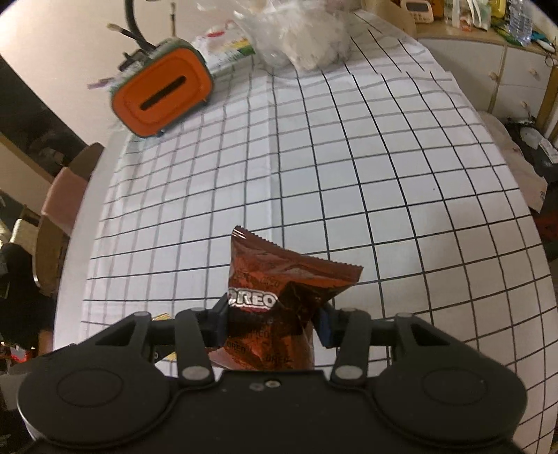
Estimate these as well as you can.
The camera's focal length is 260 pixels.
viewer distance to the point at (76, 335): 33 centimeters.
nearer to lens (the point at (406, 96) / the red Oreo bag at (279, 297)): The red Oreo bag at (279, 297).
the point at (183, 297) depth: 30 centimeters.
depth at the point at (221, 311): 11 centimeters.
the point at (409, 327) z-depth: 8 centimeters.
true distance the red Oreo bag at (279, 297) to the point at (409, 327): 6 centimeters.
